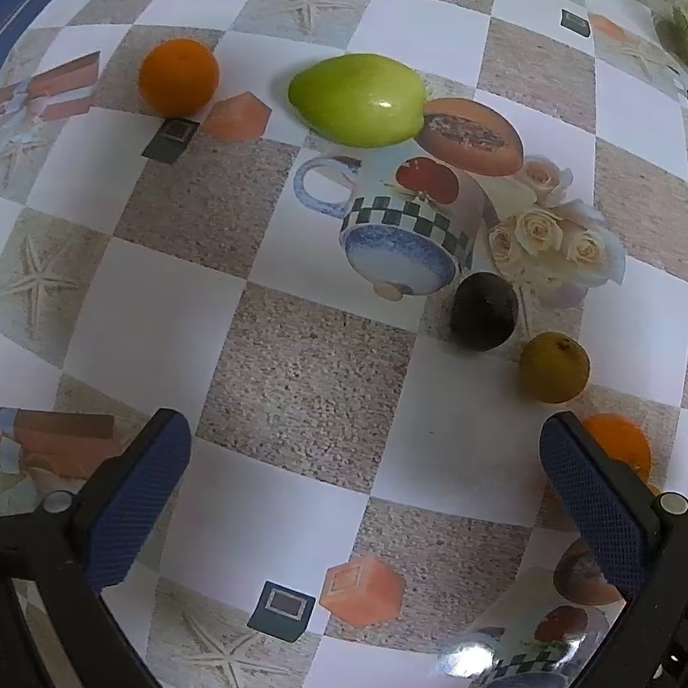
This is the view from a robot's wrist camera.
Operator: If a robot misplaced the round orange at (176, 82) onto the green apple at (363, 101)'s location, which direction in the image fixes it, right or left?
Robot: left
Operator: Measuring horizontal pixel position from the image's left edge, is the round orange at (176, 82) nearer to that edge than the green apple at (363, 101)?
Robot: yes
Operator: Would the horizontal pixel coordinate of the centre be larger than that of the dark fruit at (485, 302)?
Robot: no
